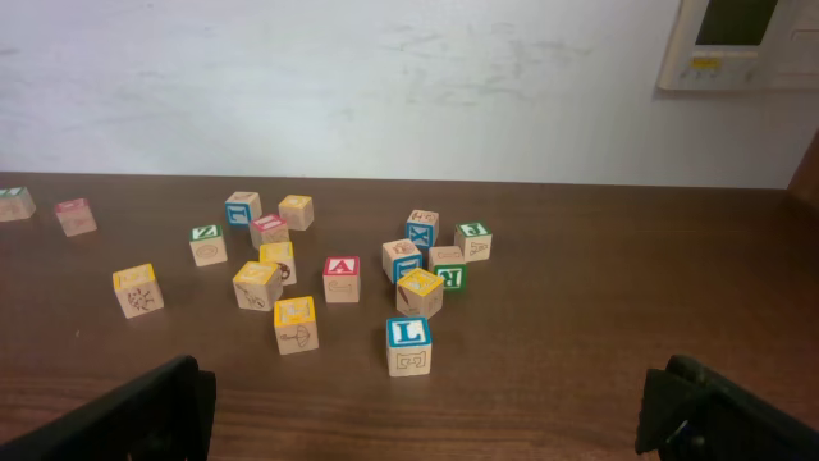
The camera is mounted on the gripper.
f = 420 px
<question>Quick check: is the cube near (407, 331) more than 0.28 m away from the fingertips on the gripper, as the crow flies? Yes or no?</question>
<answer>no</answer>
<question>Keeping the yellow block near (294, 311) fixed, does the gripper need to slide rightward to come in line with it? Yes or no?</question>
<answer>no</answer>
